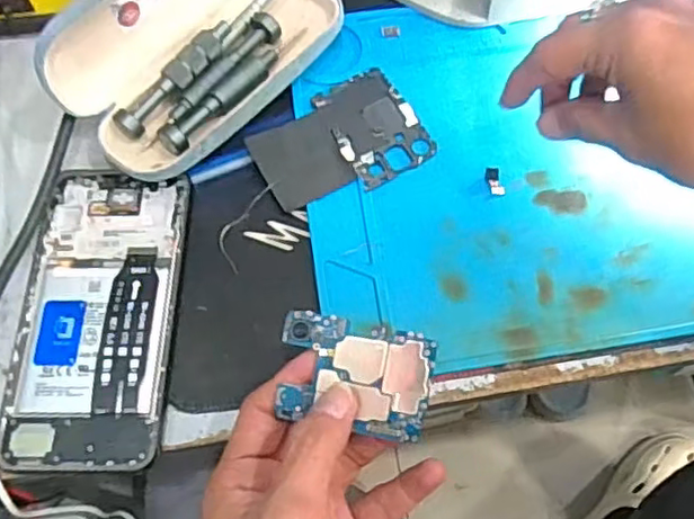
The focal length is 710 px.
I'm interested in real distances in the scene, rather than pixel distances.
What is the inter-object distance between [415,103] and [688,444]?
78.8 cm

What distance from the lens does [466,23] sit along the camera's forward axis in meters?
0.43

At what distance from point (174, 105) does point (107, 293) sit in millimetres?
113

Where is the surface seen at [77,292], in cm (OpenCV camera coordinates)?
(-13.7, 1.7, 37.1)

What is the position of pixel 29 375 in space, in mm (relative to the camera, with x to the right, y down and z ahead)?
(-154, 57, 356)

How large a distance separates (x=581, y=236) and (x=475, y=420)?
0.67m

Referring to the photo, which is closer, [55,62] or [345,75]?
[55,62]

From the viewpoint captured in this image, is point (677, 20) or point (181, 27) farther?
point (181, 27)

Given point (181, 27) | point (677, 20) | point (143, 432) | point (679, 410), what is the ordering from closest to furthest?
point (677, 20) → point (143, 432) → point (181, 27) → point (679, 410)

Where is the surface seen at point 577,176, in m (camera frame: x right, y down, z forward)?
(0.129, -0.047, 0.390)

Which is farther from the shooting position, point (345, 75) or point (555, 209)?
point (345, 75)

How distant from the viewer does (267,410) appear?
1.019 feet

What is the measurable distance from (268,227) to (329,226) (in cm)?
3.3

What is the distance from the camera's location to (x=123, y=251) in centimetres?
38.2

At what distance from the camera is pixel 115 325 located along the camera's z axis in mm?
358

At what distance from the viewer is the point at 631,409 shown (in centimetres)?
103.3

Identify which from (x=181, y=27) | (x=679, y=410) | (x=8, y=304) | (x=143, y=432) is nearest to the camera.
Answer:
(x=143, y=432)

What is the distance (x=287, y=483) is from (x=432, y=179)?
193mm

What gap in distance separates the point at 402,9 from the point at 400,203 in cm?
13.2

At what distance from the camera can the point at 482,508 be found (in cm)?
99.6

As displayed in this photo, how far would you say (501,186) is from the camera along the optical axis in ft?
1.27

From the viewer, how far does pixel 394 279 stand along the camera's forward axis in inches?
14.66

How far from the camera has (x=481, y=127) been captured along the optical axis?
403mm
